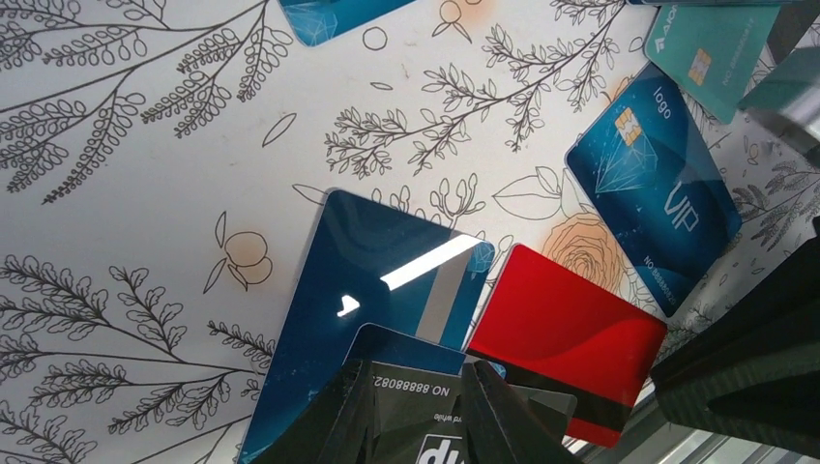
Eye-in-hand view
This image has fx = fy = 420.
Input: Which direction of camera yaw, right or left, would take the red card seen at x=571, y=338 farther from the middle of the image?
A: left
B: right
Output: A
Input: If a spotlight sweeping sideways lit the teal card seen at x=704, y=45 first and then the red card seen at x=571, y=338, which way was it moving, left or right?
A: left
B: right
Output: A
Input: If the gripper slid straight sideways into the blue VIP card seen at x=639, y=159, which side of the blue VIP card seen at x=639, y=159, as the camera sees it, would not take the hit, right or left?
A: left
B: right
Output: B
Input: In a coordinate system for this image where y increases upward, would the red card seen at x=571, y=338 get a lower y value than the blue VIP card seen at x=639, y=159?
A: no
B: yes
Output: B
